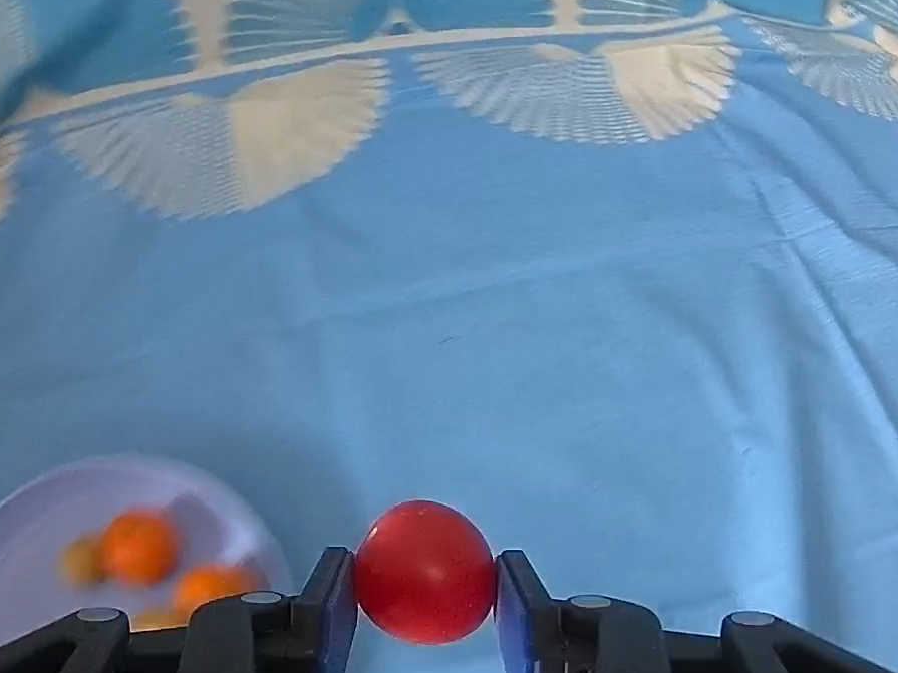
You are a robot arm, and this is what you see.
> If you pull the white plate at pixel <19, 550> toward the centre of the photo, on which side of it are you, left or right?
Right
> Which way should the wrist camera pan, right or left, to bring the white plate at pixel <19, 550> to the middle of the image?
Left
